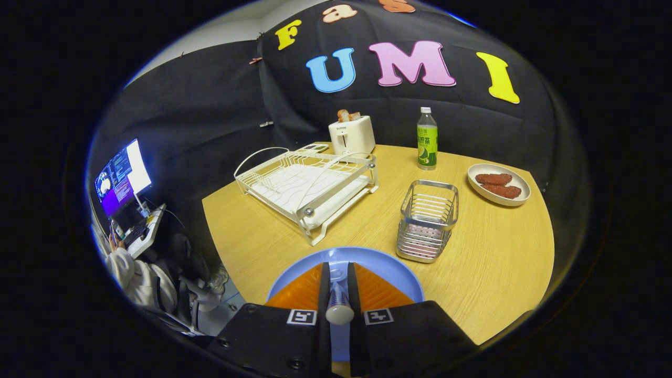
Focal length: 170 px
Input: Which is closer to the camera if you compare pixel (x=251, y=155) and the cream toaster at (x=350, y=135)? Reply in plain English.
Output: Between pixel (x=251, y=155) and the cream toaster at (x=350, y=135), the one that comes first in depth is the cream toaster at (x=350, y=135).
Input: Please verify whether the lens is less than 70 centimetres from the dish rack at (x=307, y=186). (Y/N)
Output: Y.
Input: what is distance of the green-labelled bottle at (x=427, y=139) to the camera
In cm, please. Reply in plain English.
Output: Seen from the camera, the green-labelled bottle at (x=427, y=139) lies at a depth of 41.7 centimetres.
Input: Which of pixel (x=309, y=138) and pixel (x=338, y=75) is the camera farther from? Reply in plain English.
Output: As for pixel (x=309, y=138) and pixel (x=338, y=75), the farther away is pixel (x=309, y=138).
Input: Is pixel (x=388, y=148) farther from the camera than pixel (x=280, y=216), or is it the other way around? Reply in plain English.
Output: Between pixel (x=388, y=148) and pixel (x=280, y=216), the one lying at greater depth is pixel (x=388, y=148).
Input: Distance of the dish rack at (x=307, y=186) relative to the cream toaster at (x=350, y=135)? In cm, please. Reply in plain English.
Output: Straight-line distance, the cream toaster at (x=350, y=135) to the dish rack at (x=307, y=186): 24.0 centimetres.
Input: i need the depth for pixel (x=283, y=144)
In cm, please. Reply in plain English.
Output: The z-distance from the camera to pixel (x=283, y=144) is 113.2 centimetres.
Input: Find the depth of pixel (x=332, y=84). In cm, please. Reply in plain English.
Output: The scene depth at pixel (x=332, y=84) is 71.4 centimetres.
